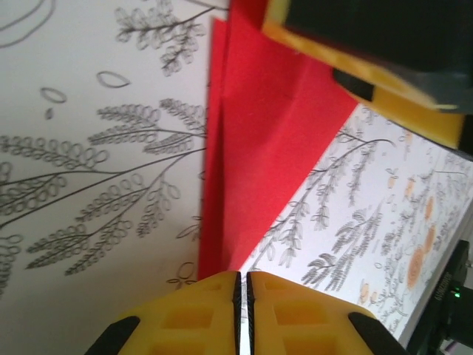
From this vantage point, how far off is the paper near (259, 133)? Report lengths in centimeters.
Answer: 9.4cm.
Check whether the end effector's approach axis comes within 2cm of the paper near (259, 133). Yes or no?
Answer: No.
